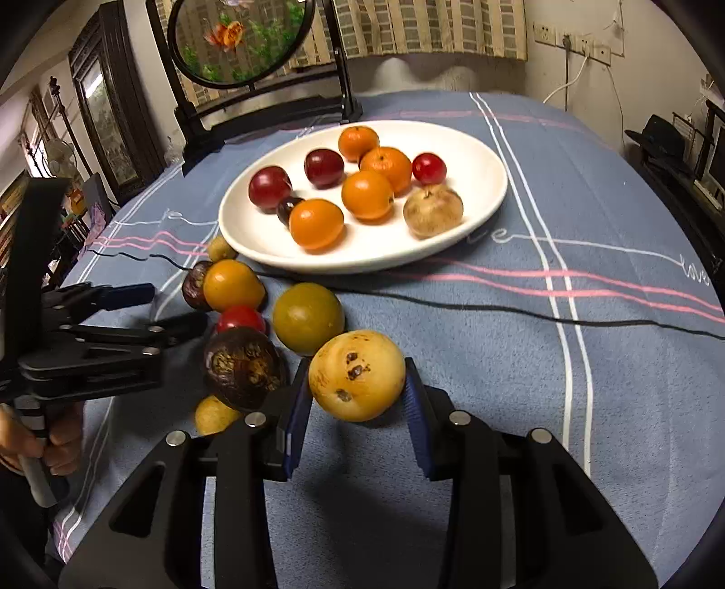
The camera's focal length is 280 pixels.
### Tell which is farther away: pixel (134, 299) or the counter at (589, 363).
pixel (134, 299)

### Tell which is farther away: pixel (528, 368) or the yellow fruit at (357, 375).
pixel (528, 368)

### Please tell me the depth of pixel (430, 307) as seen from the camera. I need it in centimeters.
roughly 15.5 centimeters

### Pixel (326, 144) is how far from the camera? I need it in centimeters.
roughly 30.0 centimeters

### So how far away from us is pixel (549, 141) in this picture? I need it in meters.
roughly 0.254 meters

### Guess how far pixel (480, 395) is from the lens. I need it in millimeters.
roughly 119 millimeters

